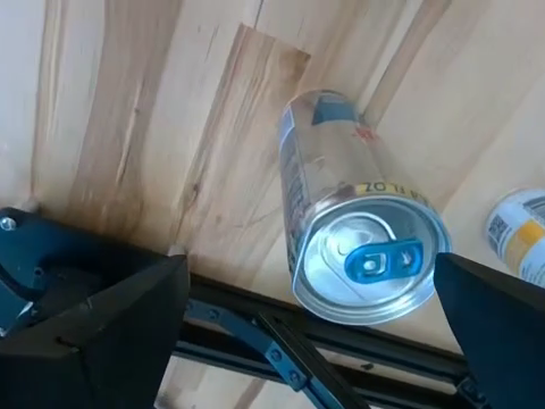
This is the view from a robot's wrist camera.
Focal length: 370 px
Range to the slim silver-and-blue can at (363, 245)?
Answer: 0.114 meters
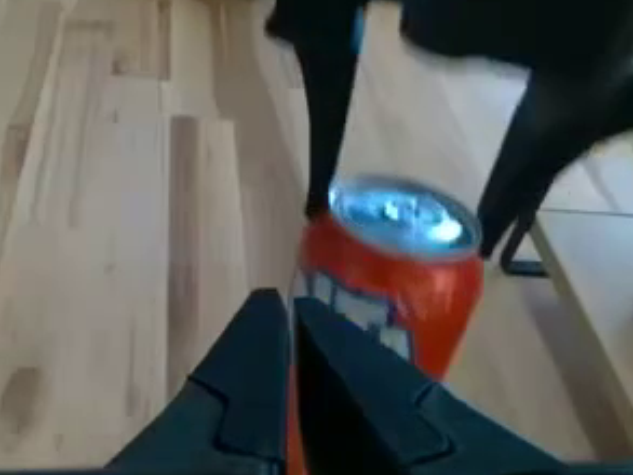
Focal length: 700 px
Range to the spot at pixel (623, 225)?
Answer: 0.430 meters
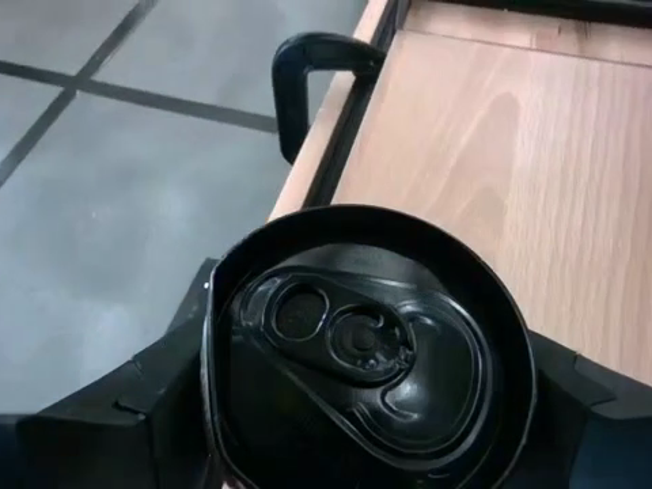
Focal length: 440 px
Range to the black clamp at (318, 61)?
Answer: 0.353 meters
